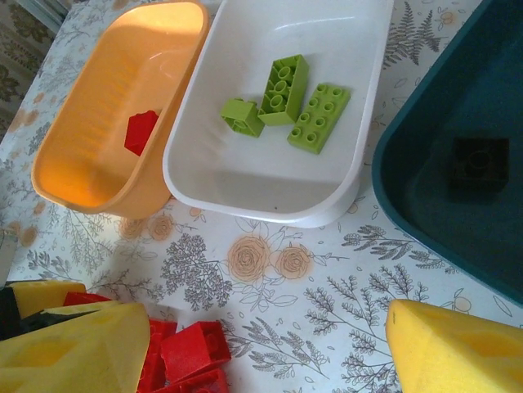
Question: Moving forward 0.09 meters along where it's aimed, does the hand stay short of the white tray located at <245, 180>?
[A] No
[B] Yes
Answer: [B]

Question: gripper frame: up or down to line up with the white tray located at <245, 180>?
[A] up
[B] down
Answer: [B]

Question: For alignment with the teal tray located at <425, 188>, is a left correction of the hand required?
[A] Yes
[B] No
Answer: [B]

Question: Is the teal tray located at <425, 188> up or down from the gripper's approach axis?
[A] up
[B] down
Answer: [B]

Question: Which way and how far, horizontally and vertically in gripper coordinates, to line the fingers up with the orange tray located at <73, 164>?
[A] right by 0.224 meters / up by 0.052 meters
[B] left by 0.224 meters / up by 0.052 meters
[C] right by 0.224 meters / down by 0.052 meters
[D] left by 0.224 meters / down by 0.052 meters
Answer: [D]

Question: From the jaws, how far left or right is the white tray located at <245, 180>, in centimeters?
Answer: left by 1.7 centimeters

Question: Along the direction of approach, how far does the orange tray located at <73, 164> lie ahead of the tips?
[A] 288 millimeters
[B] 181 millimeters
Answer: [A]

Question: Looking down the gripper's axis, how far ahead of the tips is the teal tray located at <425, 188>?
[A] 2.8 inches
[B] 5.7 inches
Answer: [B]

